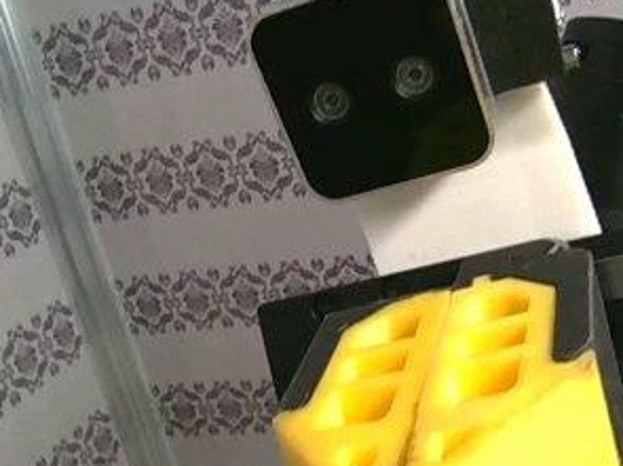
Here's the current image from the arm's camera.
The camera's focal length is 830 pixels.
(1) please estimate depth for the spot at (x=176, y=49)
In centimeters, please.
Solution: 81.3 cm
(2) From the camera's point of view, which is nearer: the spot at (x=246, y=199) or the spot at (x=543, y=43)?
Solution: the spot at (x=543, y=43)
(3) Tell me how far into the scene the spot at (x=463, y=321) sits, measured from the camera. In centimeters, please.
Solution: 13.7 cm
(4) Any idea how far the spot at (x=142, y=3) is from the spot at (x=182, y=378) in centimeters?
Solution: 41.0 cm
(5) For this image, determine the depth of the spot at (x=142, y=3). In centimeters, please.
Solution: 80.9 cm
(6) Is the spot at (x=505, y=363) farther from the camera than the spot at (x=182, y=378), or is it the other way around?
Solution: the spot at (x=182, y=378)
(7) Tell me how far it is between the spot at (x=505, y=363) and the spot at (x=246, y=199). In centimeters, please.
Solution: 73.2 cm
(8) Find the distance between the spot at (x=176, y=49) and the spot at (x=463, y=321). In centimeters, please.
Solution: 71.7 cm
